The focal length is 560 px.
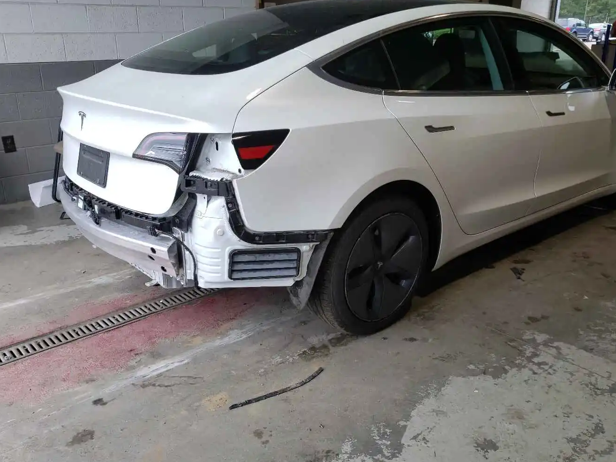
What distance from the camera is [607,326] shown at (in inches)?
109

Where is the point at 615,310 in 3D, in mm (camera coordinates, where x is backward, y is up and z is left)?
(-2938, -426, -1637)

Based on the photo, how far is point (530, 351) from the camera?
2.58 meters

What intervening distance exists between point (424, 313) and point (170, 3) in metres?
3.82

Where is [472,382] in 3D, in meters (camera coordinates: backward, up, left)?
(-2.36, -0.64, -0.70)

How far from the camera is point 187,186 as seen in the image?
2023 mm

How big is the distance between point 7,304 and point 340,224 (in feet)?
6.41

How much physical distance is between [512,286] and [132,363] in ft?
6.89

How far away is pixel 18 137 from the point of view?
15.6 feet

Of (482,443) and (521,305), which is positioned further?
(521,305)

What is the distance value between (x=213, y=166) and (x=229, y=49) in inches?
29.9

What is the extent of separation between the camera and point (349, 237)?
238 centimetres

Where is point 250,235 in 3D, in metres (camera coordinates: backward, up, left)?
(-2.11, -0.02, 0.21)

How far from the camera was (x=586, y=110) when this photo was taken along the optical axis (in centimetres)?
336

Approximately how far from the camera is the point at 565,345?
2614mm

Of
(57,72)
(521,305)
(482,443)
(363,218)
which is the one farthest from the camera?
(57,72)

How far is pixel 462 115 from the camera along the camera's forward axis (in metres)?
2.64

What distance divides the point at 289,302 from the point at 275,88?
4.20 feet

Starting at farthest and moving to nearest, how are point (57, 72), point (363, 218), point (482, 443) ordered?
point (57, 72), point (363, 218), point (482, 443)

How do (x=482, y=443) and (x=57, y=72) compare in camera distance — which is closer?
(x=482, y=443)

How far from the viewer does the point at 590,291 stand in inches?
124

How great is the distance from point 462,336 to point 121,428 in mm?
1581

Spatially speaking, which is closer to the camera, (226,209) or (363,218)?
(226,209)
